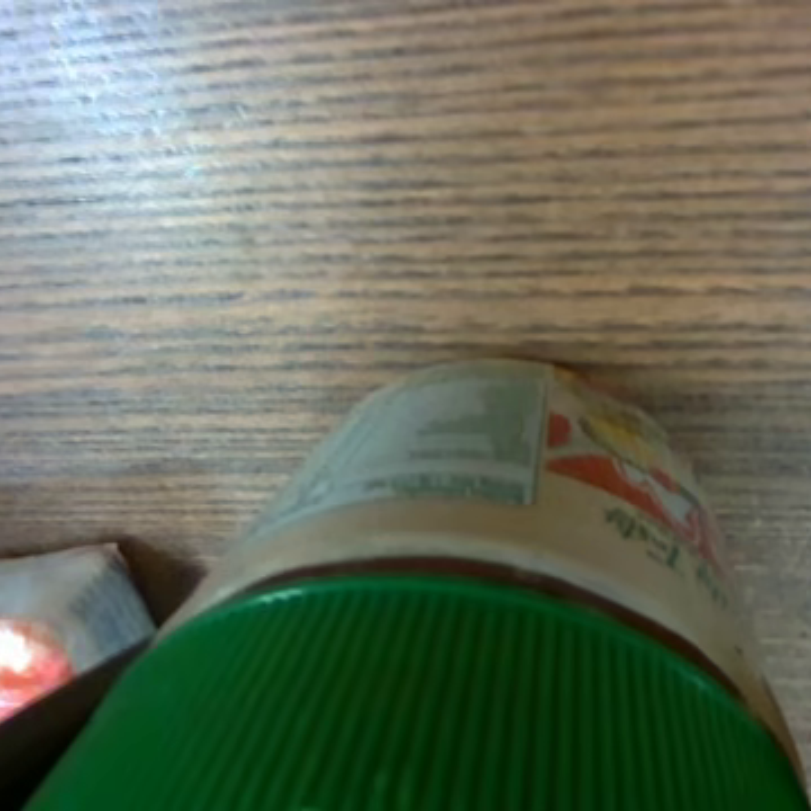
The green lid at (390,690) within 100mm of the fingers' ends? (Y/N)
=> Y.
